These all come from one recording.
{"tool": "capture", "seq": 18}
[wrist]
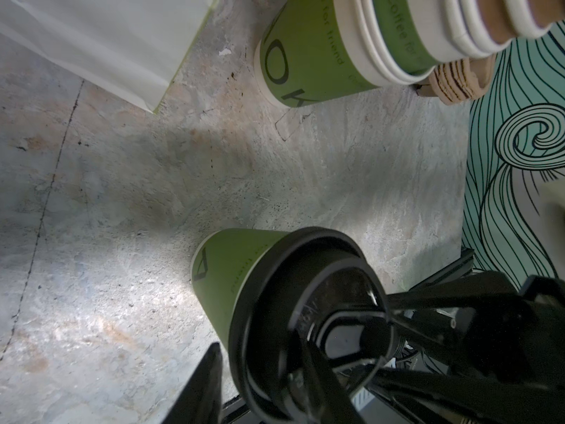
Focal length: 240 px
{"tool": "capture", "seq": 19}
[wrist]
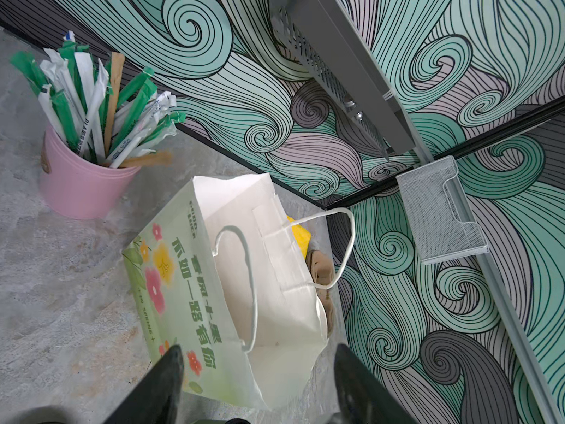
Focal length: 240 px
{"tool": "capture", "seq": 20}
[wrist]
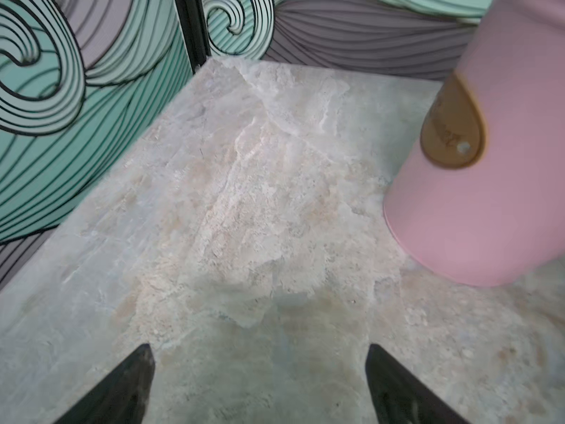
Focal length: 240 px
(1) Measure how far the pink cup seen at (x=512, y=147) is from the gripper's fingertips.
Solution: Distance from the fingertips to the pink cup seen at (x=512, y=147): 5.4 in.
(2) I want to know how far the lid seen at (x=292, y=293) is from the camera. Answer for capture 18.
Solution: Seen from the camera, the lid seen at (x=292, y=293) lies at a depth of 3.8 in.
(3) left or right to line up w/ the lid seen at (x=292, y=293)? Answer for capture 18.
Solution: With the gripper as reference, the lid seen at (x=292, y=293) sits to the right.
